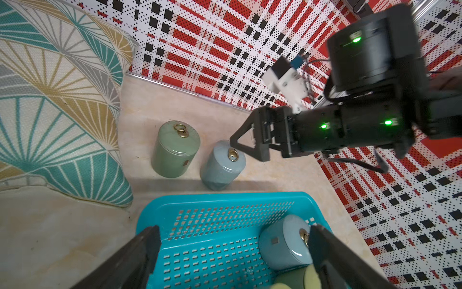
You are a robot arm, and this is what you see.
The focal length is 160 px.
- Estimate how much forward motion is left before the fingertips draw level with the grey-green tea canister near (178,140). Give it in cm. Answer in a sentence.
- The gripper's remaining advance to be level with the grey-green tea canister near (178,140) is 20.9 cm.
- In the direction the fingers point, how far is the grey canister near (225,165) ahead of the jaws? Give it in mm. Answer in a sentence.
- The fingertips would draw level with the grey canister near (225,165) after a forward move of 212 mm.
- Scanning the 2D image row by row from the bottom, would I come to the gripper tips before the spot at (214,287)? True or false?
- False.
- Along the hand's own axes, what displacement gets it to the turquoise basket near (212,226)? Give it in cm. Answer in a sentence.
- In the gripper frame, the offset from the fingertips to the turquoise basket near (212,226) is 3.6 cm to the left, 16.6 cm down and 13.2 cm forward.
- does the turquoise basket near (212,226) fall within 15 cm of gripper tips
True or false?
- False.
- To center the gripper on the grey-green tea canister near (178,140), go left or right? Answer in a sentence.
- To reach the grey-green tea canister near (178,140), the hand has to go left.
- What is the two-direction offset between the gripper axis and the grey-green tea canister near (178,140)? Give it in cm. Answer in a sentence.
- The in-plane displacement from the gripper axis to the grey-green tea canister near (178,140) amounts to 10.1 cm to the left and 4.4 cm down.
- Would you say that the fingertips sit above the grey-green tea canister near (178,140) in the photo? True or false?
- False.
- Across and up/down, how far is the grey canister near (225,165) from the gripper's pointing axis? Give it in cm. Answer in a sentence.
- To center the grey canister near (225,165) on the tool axis, the gripper moves 1.6 cm to the left and 9.8 cm down.
